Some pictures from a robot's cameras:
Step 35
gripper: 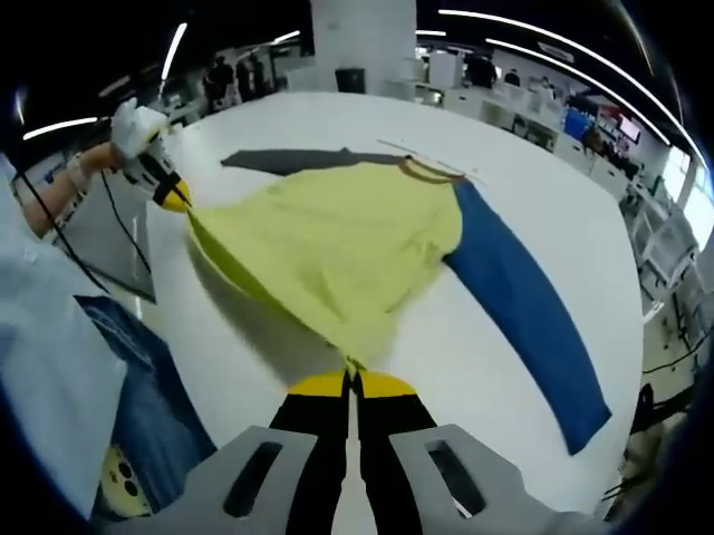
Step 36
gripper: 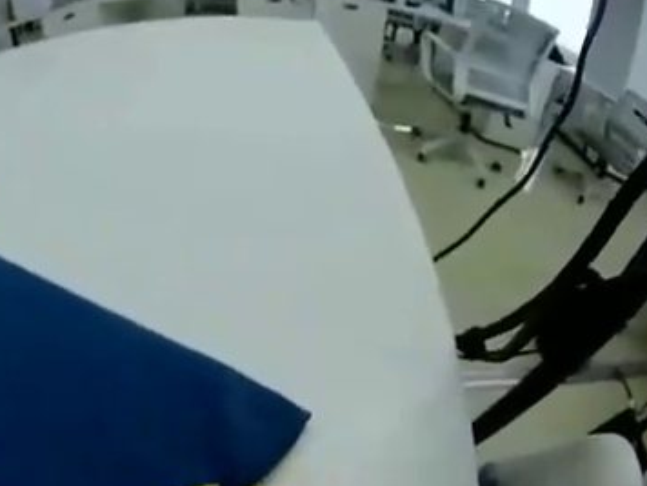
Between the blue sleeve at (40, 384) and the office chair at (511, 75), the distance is 202cm.
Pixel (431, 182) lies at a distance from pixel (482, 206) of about 27cm.
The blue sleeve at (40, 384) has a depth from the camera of 11cm.
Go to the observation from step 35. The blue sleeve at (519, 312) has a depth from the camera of 21cm.
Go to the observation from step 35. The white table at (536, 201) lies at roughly 36cm from the camera.
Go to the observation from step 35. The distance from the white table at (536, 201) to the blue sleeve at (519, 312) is 30cm.
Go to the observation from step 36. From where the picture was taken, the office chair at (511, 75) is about 159cm away.
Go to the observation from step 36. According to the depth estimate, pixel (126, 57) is 48cm from the camera.
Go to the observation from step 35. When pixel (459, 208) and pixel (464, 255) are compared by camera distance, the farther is pixel (459, 208).
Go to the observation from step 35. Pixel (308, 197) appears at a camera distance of 35cm.
